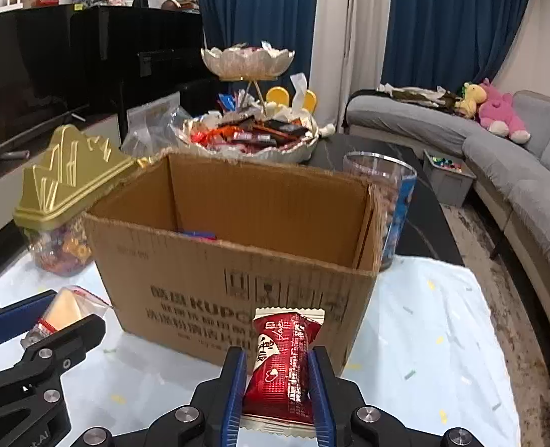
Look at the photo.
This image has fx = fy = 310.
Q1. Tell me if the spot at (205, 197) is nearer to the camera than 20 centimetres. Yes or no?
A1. no

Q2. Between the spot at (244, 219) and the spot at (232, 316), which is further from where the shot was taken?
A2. Of the spot at (232, 316) and the spot at (244, 219), the one farther from the camera is the spot at (244, 219).

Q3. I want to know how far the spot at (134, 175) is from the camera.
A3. Relative to the camera, the spot at (134, 175) sits at a depth of 28.9 centimetres.

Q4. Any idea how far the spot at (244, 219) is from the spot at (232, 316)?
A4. The spot at (244, 219) and the spot at (232, 316) are 15.1 centimetres apart.

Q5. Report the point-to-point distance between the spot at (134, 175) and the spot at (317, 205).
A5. The estimated distance from the spot at (317, 205) to the spot at (134, 175) is 19.0 centimetres.

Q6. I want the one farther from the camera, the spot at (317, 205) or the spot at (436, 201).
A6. Comparing the spot at (317, 205) with the spot at (436, 201), the object at greater depth is the spot at (436, 201).

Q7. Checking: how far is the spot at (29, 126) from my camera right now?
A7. Relative to the camera, the spot at (29, 126) sits at a depth of 123.5 centimetres.

